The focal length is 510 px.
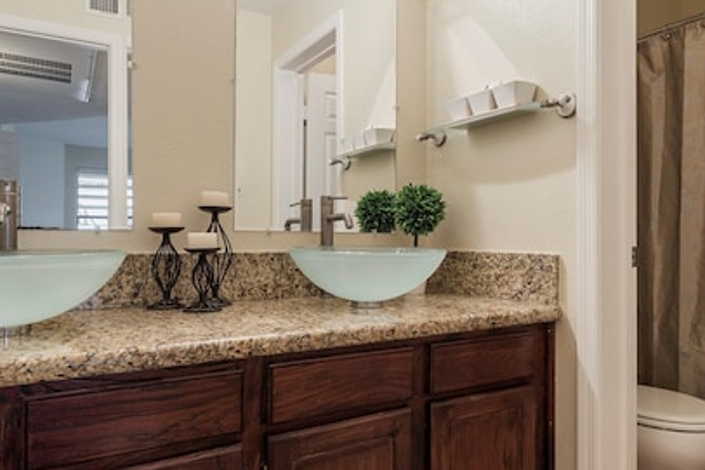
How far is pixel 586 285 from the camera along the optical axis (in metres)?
1.36

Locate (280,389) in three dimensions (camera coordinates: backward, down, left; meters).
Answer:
(-0.99, 0.31, 0.14)

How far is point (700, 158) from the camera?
2.22m

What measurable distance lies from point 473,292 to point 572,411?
45 cm

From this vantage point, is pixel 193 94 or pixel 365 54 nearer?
pixel 193 94

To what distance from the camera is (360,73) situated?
1.84m

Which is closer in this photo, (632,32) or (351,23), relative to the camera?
(632,32)

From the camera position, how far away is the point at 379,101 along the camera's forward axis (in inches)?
74.1

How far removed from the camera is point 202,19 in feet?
4.94

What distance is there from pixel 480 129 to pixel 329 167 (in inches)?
20.7

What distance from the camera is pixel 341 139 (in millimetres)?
1785

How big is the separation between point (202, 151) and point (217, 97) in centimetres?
17

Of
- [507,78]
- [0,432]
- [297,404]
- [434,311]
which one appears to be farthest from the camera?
[507,78]

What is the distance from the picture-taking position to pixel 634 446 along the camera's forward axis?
4.59 ft

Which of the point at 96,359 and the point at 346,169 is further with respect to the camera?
the point at 346,169

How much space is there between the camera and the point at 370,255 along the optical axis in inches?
49.7

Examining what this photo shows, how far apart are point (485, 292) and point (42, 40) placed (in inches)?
56.6

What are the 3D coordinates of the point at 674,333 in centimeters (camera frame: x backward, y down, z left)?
(-231, 45, -146)

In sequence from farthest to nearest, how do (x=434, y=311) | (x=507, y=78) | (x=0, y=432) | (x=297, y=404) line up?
(x=507, y=78), (x=434, y=311), (x=297, y=404), (x=0, y=432)

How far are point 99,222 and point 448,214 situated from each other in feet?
3.71

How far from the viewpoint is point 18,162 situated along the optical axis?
1278mm

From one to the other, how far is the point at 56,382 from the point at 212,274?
2.14 ft

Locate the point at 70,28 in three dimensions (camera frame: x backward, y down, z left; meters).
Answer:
(-1.34, -0.54, 0.74)
